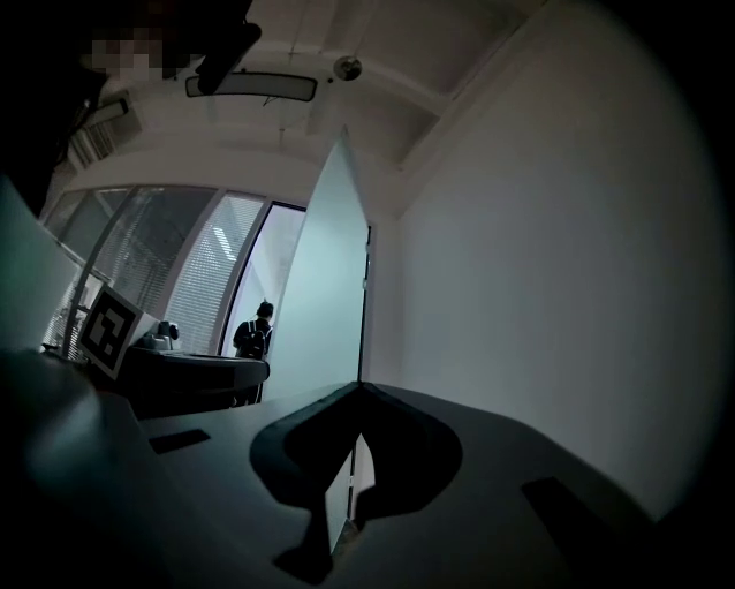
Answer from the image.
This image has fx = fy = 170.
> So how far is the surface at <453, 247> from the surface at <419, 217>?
about 53 cm
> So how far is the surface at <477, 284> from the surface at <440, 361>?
about 41 cm
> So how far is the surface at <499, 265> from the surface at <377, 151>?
about 231 cm
